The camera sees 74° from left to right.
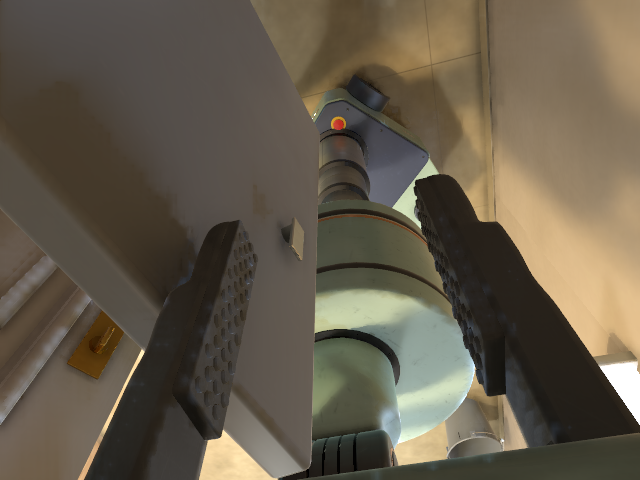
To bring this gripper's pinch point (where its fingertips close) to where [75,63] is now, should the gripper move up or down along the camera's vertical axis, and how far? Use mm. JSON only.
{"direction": "up", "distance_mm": 35}

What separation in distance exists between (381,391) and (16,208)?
49.0cm

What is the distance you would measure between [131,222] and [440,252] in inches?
2.95

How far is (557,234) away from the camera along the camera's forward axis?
1169mm

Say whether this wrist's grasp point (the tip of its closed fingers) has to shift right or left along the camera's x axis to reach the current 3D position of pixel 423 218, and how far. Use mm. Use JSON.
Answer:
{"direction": "right", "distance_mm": 24}

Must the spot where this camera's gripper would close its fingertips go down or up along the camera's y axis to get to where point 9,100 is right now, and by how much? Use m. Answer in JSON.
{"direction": "up", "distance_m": 0.018}

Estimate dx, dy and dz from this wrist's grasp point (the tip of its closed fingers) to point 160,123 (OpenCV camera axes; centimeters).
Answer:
(-5.6, -2.8, 0.6)

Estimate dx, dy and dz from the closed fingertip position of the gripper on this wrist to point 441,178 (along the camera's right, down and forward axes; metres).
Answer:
(0.029, -0.006, -0.021)

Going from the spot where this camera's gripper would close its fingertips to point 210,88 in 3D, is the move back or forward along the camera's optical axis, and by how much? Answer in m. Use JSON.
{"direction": "forward", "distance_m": 0.062}

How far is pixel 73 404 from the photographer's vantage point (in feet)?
1.748

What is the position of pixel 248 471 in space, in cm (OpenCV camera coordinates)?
(-46.5, 150.4, 278.3)

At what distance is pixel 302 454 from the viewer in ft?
0.457

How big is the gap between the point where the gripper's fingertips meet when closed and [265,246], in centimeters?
5.5

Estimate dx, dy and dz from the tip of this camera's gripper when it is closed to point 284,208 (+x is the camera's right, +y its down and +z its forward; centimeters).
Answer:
(-2.2, -0.6, 9.3)

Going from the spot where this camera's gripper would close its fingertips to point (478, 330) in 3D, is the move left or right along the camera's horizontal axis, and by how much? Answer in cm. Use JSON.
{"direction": "right", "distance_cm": 2.3}

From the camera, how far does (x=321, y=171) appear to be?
3.857 ft

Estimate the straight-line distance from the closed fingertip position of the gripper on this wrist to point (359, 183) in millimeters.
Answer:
979

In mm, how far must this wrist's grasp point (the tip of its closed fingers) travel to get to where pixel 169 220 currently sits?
48

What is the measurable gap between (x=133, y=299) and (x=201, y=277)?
0.018 m

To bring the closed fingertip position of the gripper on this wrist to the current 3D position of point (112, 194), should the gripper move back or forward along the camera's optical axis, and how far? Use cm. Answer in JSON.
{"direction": "back", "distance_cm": 3.1}
